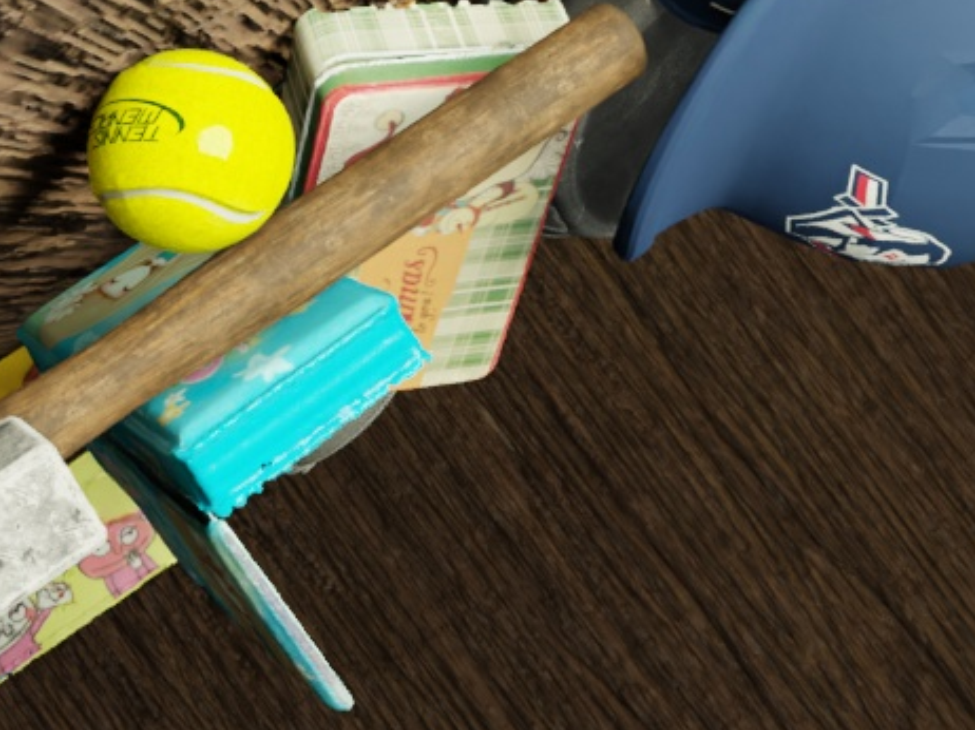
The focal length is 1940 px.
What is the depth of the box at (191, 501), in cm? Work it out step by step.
Opposite edges: (41, 307), (353, 705)
Real span: about 19.3 cm
Span in pixels = sqrt((353 - 41)^2 + (705 - 307)^2) = 506 px
Distance from the camera = focal length * real span / span in pixels = 1940 * 19.3 / 506 = 74.0 cm
